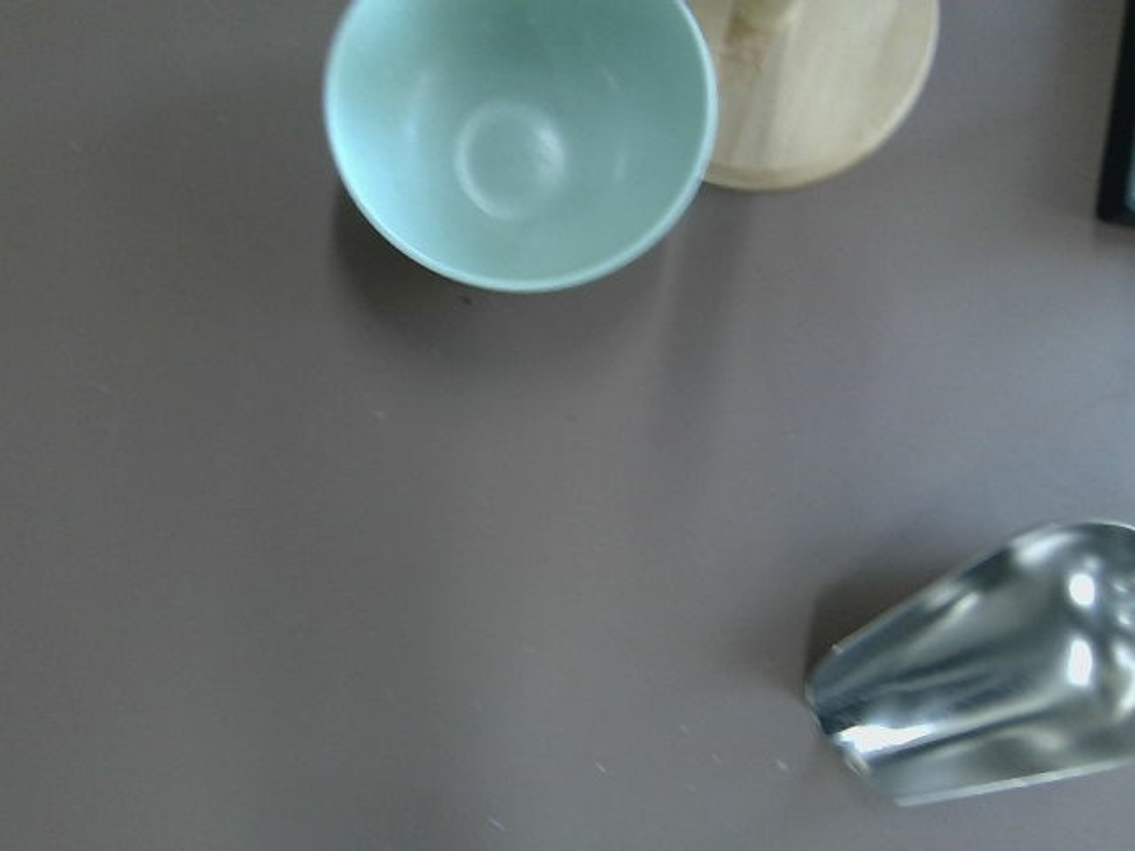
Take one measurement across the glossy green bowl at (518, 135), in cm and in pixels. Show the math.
Actual size ≈ 13.5 cm
Opposite edges: (328, 146), (713, 146)
Size in the image = 713 − 328 = 385 px
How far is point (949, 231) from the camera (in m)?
0.353
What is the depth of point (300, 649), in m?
0.331
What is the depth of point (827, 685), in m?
0.335
